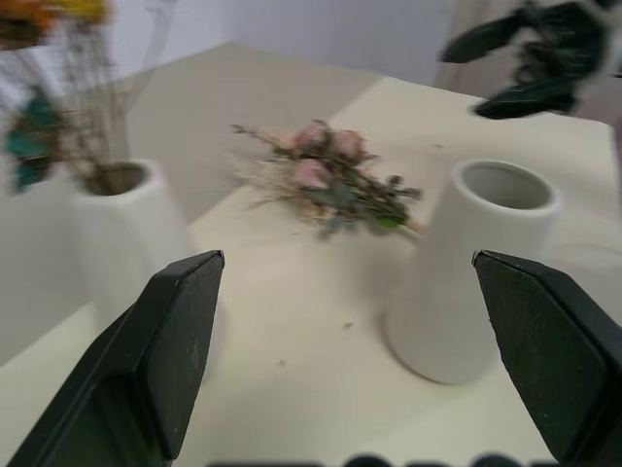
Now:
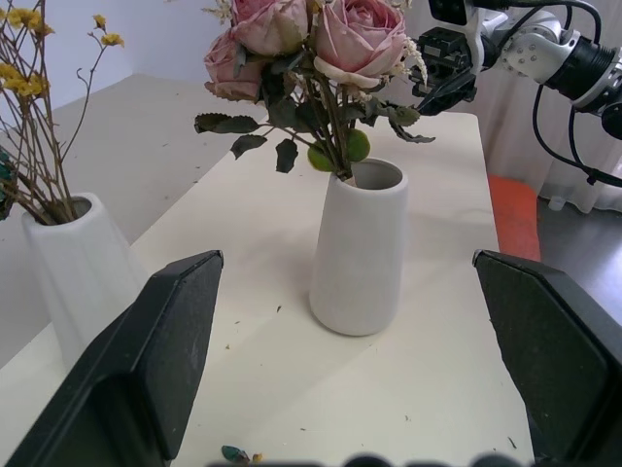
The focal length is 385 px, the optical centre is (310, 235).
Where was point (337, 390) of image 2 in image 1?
[408, 451]
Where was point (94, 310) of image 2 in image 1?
hidden
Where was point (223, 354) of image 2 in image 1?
[273, 372]
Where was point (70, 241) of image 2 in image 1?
[117, 217]
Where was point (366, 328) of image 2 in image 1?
[454, 377]
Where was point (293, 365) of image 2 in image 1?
[355, 404]
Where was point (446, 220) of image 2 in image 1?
[563, 252]
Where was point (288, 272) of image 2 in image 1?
[363, 284]
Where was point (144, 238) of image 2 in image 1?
[209, 216]
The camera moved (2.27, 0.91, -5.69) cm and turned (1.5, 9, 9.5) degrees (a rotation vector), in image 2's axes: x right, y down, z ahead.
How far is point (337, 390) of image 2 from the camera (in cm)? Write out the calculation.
Match in image 1: (408, 451)
Lens distortion: small
Corrected for the turn = (408, 451) rotated by (-1.5, -9, -9.5) degrees = (381, 443)
Parallax in y = 443 − 390 = 53 px
Pixels from centre = 443 − 235 = 208 px
Depth = (focal length × move down − pixels from centre × move ahead) / parallax = (385 × 0.91 − 208 × (-5.69)) / 53 = (350.35 − (-1183.52)) / 53 = 1533.87 / 53 = 28.9 cm
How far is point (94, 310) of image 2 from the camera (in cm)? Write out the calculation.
Match in image 1: hidden, so can't triangulate
Depth by eye ≈ 23.2 cm
